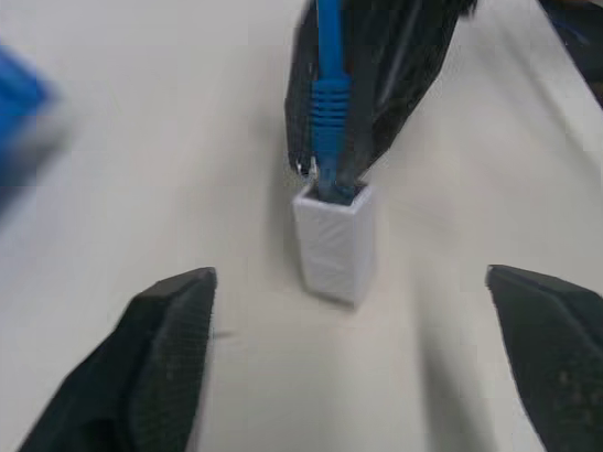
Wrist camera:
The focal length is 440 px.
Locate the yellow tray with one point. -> not in the image
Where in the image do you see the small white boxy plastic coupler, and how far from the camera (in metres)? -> x=336, y=240, 0.119 m
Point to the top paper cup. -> top paper cup not visible
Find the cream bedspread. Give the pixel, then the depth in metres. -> not visible
